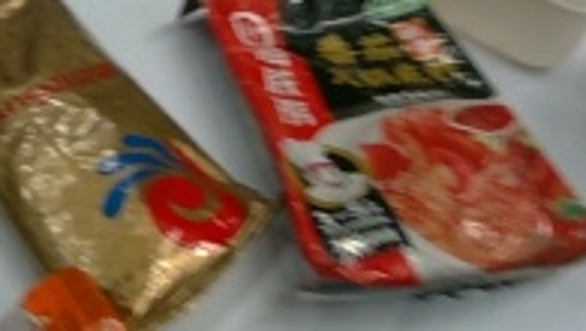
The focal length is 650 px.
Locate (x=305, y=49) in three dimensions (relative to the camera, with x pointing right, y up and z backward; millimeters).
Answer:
(6, 62, -345)

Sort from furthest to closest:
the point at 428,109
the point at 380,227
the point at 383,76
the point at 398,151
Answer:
1. the point at 383,76
2. the point at 428,109
3. the point at 398,151
4. the point at 380,227

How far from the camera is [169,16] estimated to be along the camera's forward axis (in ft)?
1.186

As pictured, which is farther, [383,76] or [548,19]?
[548,19]

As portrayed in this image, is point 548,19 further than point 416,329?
Yes

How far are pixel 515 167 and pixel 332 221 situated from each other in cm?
9.4

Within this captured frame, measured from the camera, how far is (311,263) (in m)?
0.235

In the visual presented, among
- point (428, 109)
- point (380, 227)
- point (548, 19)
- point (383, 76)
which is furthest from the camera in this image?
point (548, 19)

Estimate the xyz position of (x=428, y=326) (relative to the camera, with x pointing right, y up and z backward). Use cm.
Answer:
(5.3, -6.3, -27.0)

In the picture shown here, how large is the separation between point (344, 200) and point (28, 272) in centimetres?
12.3

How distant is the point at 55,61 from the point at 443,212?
0.565ft

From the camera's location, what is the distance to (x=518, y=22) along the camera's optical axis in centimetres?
39.0

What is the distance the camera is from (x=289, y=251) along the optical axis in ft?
0.902

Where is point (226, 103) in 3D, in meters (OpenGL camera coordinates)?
(-0.034, 0.031, -0.326)

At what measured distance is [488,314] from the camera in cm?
28.1

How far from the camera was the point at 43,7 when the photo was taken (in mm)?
296

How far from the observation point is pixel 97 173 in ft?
0.795

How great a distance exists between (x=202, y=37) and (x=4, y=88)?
128 millimetres

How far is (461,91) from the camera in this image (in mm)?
342

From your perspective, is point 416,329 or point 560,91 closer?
point 416,329

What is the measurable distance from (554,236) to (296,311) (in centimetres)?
10.8

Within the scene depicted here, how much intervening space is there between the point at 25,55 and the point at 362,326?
17.9 cm

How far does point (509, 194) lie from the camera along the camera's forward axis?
0.912 feet
